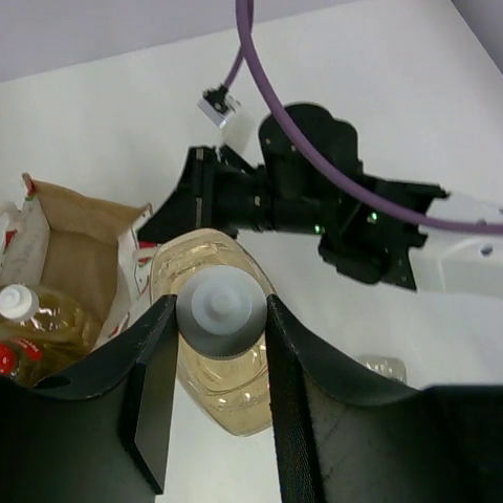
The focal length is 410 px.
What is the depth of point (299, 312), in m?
0.558
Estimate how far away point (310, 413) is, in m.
0.067
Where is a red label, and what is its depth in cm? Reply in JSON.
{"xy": [30, 348], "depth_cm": 36.5}
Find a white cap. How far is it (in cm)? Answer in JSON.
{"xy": [17, 303], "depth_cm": 35.4}
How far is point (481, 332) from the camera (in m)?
0.567
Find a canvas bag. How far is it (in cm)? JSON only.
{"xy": [70, 241], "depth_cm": 55.6}
